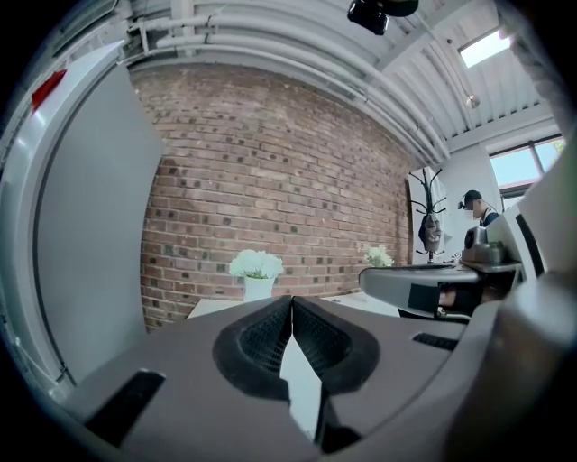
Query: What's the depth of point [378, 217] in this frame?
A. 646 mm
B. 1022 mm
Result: B
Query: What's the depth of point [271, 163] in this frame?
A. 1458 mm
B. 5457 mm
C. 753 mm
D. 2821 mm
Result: C
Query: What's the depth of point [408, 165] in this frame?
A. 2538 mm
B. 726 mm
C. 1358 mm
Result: C
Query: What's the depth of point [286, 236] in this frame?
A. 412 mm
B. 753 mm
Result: B
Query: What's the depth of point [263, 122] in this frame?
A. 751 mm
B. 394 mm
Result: A
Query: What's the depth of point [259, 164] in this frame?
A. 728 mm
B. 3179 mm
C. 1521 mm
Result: A
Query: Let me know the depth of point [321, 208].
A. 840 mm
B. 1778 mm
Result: A
